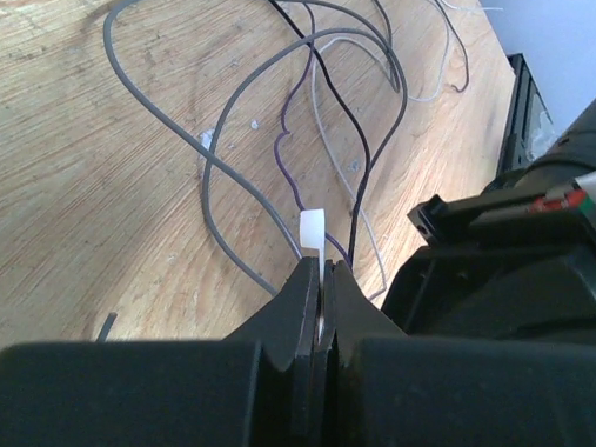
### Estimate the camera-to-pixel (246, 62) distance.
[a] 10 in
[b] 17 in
a

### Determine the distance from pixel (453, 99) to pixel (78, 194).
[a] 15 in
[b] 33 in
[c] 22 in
a

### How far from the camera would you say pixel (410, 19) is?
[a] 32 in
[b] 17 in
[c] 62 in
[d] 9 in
b

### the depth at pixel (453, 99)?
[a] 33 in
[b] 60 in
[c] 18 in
c

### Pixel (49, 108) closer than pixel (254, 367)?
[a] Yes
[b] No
b

